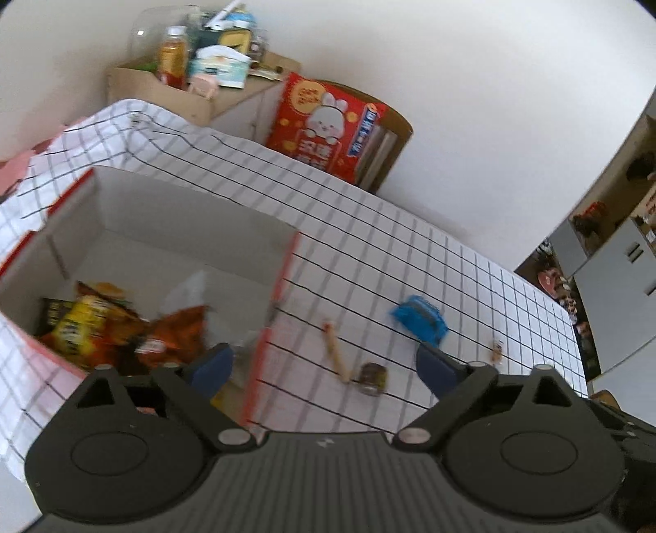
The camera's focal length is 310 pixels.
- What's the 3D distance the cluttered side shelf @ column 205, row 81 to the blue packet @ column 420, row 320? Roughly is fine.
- Estimated: 67 centimetres.
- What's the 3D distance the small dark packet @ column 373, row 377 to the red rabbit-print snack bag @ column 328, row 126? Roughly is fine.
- Estimated: 86 centimetres.
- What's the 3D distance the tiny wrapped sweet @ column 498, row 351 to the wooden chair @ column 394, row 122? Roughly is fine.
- Estimated: 84 centimetres.
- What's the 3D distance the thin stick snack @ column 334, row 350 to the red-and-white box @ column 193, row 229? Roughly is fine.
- Estimated: 22 centimetres.
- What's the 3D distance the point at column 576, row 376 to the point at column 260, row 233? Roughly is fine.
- Estimated: 69 centimetres.
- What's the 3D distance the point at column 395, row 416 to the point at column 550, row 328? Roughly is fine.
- Estimated: 47 centimetres.
